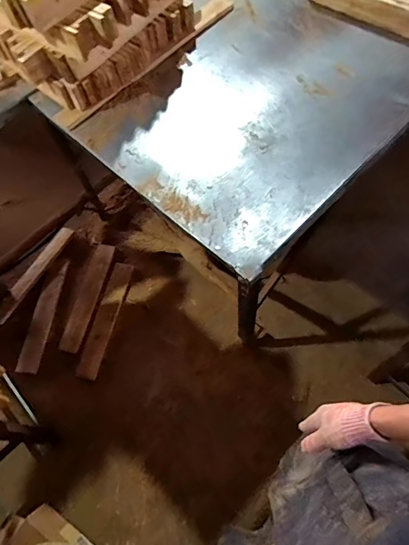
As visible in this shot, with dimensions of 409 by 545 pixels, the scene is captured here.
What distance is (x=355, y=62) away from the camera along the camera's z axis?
1.218 meters

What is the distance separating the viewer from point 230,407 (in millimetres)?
1420

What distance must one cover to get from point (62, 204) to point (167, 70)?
116.0cm

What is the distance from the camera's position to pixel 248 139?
3.674 feet

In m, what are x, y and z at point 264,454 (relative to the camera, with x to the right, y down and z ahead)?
(0.203, 0.617, 1.364)

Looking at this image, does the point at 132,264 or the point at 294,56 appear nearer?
the point at 294,56

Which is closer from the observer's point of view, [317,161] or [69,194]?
[317,161]

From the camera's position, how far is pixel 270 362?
1441mm

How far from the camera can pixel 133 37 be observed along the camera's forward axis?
1.161 meters

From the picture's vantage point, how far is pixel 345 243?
164.7cm

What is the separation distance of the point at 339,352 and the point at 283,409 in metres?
0.305

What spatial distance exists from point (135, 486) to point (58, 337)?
1.985ft

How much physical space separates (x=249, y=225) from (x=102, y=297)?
0.851 metres

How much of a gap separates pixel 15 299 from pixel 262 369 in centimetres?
100.5

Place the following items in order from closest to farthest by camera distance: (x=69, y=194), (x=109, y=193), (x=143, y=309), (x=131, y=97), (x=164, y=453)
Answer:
(x=131, y=97) < (x=164, y=453) < (x=143, y=309) < (x=109, y=193) < (x=69, y=194)

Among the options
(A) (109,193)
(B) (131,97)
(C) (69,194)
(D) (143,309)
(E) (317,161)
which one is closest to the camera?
(E) (317,161)

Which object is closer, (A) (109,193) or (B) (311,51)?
(B) (311,51)

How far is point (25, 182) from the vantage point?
6.906 ft

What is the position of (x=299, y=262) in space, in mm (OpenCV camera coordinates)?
(388, -41, 1638)

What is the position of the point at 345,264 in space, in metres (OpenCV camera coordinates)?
(0.578, -0.033, 1.652)

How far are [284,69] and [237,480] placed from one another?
1.330 metres

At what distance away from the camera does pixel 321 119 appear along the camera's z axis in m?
1.105

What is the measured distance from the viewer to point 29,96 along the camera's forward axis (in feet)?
3.987
